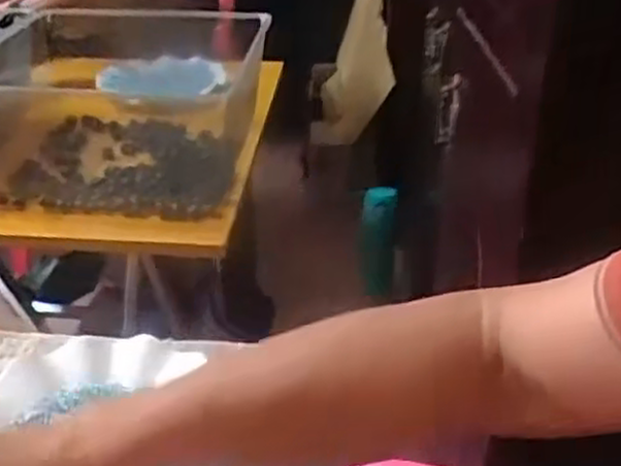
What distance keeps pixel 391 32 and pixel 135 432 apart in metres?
1.242

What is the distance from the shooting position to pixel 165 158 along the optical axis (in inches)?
37.53

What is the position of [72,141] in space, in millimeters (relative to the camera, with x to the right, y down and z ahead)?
(-286, -110, 943)

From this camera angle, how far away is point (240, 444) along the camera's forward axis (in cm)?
49.3

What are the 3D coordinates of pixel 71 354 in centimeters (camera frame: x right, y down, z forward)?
(-17.8, 9.0, 58.8)

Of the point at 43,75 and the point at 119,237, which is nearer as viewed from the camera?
the point at 119,237

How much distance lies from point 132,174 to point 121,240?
0.356 ft

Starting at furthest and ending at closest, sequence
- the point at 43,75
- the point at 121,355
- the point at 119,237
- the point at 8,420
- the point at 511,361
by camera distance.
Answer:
the point at 43,75 → the point at 119,237 → the point at 121,355 → the point at 8,420 → the point at 511,361

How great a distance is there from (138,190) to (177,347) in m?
0.308

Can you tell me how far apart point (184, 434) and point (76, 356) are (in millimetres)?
150

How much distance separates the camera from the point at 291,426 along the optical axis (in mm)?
496

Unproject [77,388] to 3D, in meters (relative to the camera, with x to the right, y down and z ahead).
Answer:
(-0.164, 0.110, 0.558)

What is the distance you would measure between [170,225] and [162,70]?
0.431 m

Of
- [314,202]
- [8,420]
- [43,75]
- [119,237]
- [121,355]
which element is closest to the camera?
[8,420]

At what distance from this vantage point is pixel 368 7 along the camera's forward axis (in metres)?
1.849

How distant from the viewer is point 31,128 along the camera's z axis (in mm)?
911

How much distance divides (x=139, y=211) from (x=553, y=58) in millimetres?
430

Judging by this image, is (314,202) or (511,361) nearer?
(511,361)

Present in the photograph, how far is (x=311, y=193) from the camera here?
1.824 metres

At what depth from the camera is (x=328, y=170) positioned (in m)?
1.801

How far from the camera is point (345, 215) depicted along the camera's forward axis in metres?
1.872

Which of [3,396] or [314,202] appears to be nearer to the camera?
[3,396]

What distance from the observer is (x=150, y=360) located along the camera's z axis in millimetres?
591
